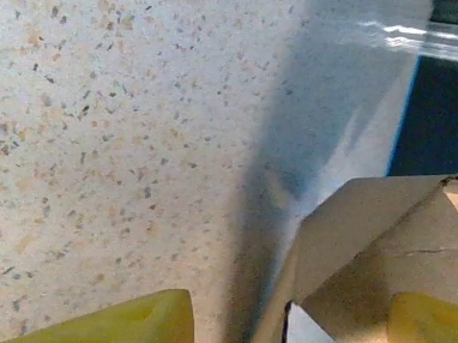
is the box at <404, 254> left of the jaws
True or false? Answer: False.
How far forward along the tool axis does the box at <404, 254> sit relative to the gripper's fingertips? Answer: 3.1 cm.
